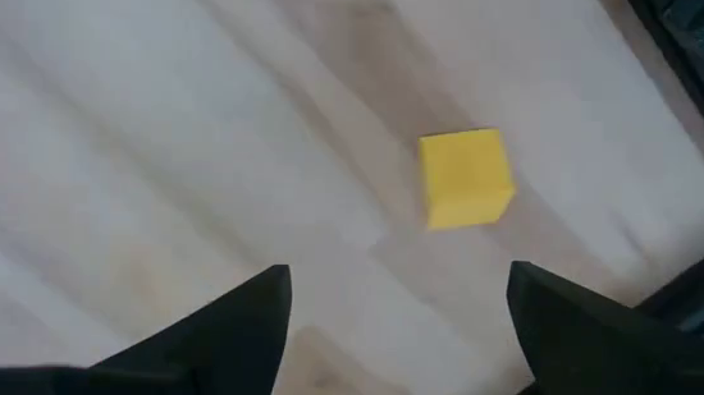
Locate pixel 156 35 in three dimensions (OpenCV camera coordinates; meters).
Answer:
(-0.073, -0.061, 0.158)

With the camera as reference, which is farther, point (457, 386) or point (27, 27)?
point (457, 386)

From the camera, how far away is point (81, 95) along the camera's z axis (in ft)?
0.537

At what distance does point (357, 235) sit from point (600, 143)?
0.366ft

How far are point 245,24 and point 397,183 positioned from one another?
0.283 ft

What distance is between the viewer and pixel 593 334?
0.070 m

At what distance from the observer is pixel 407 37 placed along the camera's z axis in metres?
0.161

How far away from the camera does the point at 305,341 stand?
0.653 feet

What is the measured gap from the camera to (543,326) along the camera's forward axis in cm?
8.5

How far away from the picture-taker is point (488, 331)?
0.201 metres

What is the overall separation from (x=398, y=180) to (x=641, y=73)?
10.8 cm

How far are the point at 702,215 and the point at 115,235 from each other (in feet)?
0.865

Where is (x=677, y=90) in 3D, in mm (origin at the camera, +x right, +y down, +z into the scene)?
(135, -44, 169)

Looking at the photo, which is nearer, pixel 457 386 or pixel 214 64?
pixel 214 64

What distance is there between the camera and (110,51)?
0.160m

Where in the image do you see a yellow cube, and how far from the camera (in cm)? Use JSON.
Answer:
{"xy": [465, 175], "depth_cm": 16.7}

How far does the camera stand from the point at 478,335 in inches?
7.92
